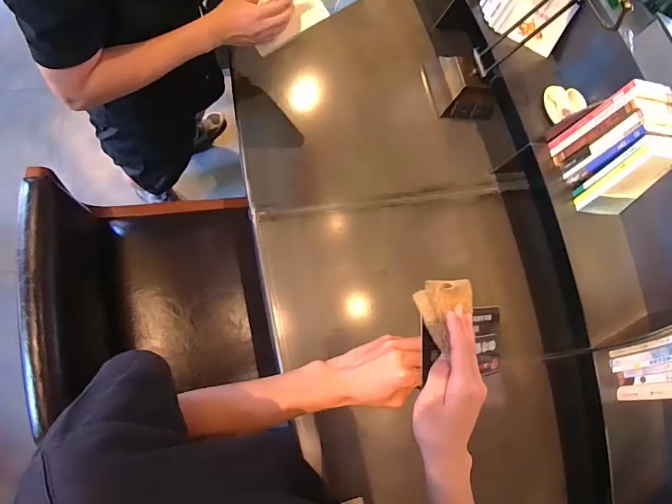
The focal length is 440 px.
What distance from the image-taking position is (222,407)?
1.413 feet

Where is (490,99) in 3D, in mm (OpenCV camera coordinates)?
(363, -345, 924)

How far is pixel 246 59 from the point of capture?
801 millimetres

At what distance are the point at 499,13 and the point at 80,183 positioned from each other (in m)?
1.508

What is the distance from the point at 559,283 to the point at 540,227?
0.442ft

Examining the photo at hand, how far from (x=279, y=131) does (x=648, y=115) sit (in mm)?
670

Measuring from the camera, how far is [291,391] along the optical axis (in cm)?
47.1

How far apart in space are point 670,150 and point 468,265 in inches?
20.49

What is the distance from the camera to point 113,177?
5.155 feet

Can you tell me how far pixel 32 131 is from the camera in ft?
4.857

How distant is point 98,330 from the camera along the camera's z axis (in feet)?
2.216

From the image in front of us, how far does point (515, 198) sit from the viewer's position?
0.921m

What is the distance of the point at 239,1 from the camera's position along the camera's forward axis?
53.0 cm

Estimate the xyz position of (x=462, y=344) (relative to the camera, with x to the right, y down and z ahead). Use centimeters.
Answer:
(13.1, 9.9, 43.6)

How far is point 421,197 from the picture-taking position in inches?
32.16

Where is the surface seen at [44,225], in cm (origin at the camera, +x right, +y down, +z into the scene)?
(-47.1, -2.7, 58.9)

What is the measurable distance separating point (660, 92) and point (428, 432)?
70.6cm

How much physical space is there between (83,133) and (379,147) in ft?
4.686
